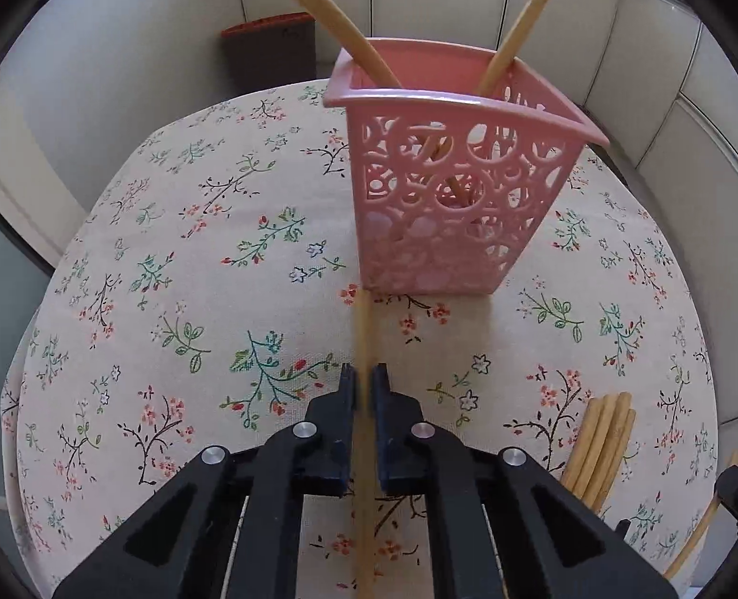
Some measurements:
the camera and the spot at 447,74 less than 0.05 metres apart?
nope
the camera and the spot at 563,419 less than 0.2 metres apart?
yep
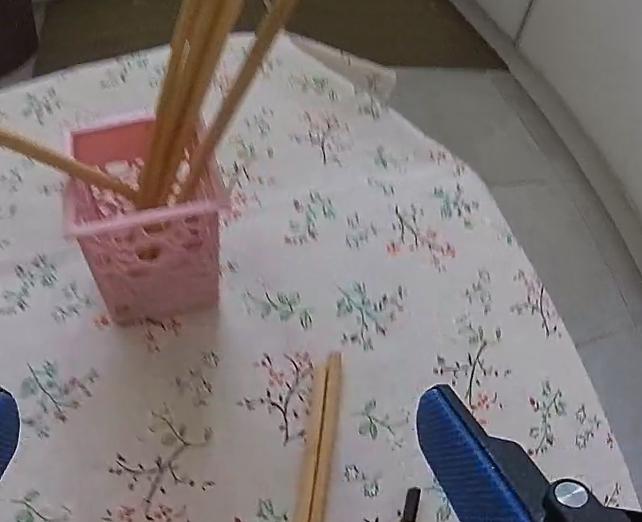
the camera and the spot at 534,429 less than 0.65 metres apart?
yep
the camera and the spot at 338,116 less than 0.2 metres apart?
nope
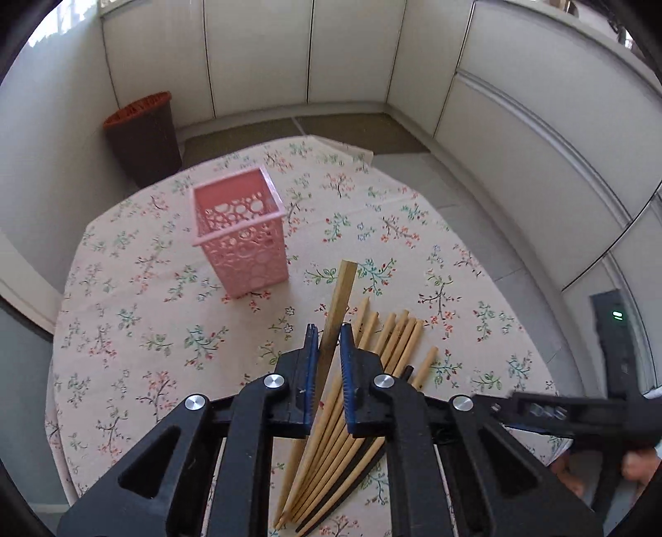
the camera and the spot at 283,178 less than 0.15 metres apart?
nope
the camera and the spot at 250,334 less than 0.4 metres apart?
yep
